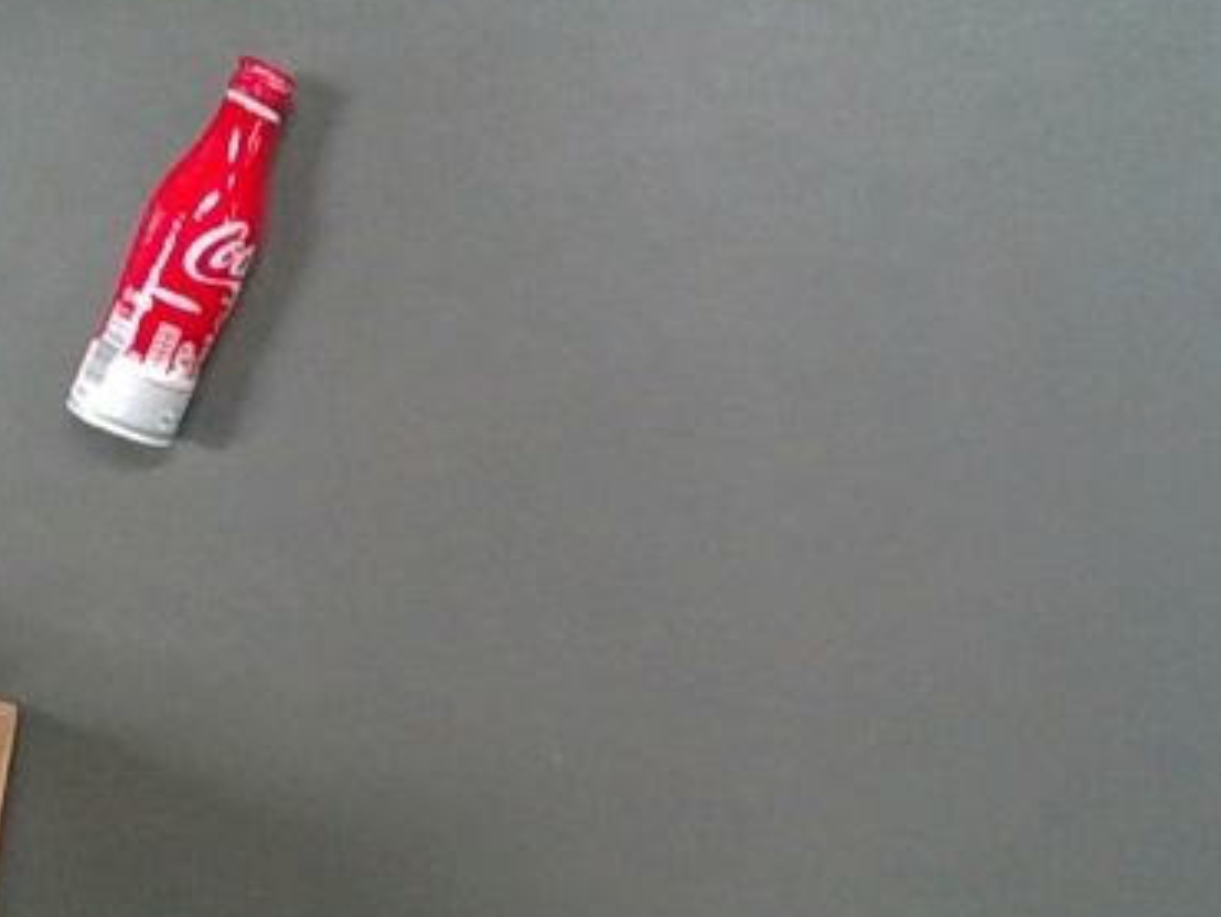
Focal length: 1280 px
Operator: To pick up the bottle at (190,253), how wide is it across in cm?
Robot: 5.2
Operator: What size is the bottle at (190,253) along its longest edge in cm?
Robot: 18.5
